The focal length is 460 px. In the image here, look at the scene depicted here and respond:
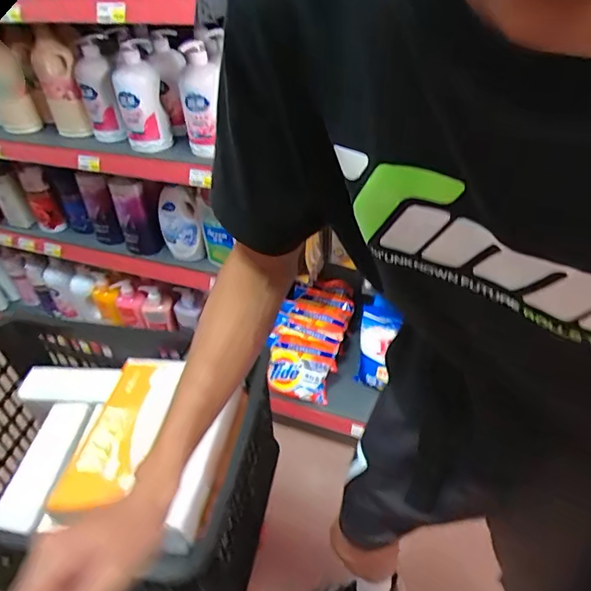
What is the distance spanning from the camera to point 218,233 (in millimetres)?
1115

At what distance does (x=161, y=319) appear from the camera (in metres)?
1.339

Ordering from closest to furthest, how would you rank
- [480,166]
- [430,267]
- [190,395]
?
[480,166] → [430,267] → [190,395]

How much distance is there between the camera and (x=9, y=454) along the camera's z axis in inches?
33.30

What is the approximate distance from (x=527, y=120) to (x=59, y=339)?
89.4cm

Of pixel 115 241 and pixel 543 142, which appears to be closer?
pixel 543 142

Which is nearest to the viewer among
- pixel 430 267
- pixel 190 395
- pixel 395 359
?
pixel 430 267

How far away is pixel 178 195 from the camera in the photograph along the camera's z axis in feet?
3.596

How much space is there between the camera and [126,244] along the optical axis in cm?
124.8

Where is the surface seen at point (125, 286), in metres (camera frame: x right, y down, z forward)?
(-0.510, -0.028, 1.378)

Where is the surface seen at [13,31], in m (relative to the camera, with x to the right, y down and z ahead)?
(-0.621, -0.581, 1.012)

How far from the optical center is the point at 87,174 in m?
1.168

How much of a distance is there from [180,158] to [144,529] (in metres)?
0.856

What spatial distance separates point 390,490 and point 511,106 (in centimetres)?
52.4

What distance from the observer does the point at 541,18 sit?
0.177 metres

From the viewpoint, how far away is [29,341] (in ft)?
2.871

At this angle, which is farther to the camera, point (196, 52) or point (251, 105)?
point (196, 52)

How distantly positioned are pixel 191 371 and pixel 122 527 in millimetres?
138

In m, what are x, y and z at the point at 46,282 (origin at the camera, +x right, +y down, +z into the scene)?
(-0.832, -0.043, 1.542)

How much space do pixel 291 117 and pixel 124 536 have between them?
0.314 meters

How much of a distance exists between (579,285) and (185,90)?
0.857 m

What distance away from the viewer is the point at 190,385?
417 mm

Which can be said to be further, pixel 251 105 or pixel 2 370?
pixel 2 370
